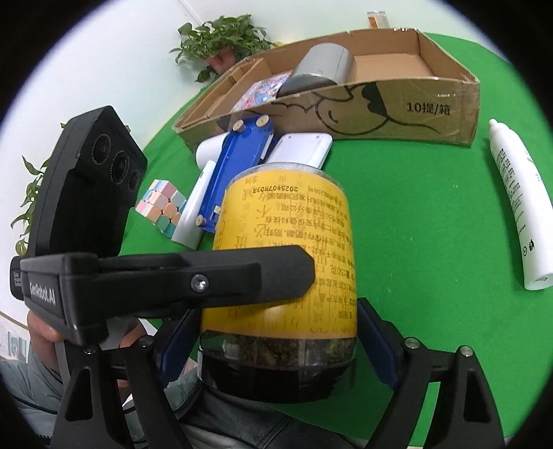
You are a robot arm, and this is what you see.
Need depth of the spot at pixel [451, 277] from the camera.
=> From the lens, the spot at pixel [451, 277] is about 118 millimeters away.
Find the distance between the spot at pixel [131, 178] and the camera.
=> The estimated depth of the spot at pixel [131, 178] from the camera is 93 millimeters.
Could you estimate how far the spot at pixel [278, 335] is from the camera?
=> The spot at pixel [278, 335] lies at roughly 71 millimeters from the camera.
